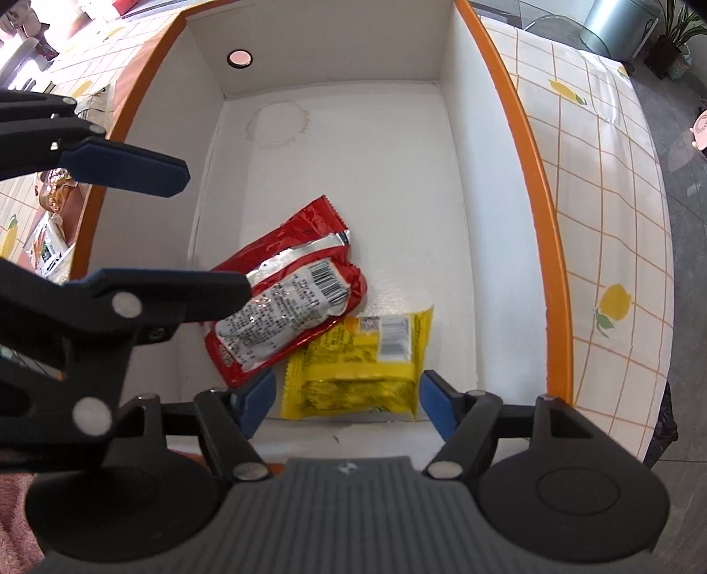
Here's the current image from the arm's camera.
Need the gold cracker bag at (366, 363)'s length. about 0.082 m
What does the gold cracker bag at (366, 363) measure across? about 0.058 m
